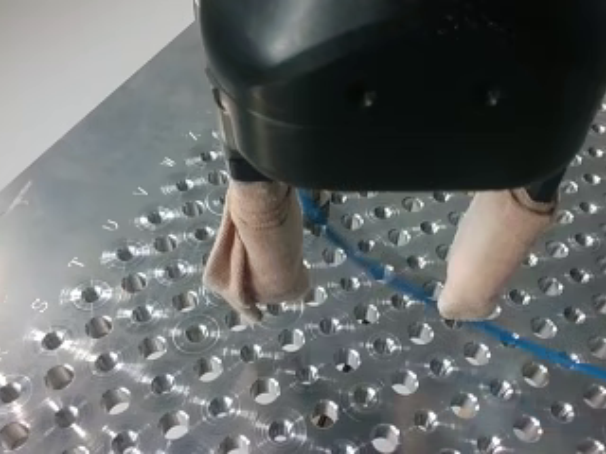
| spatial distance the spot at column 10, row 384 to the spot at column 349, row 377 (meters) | 0.10 |
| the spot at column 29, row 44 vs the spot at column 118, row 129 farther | spot at column 29, row 44 |
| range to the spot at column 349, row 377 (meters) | 0.19 |
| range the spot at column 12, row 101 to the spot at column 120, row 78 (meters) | 0.05 |
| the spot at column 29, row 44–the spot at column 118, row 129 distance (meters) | 0.09 |
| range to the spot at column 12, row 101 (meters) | 0.28 |
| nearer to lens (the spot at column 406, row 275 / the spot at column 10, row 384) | spot at column 10, row 384 |
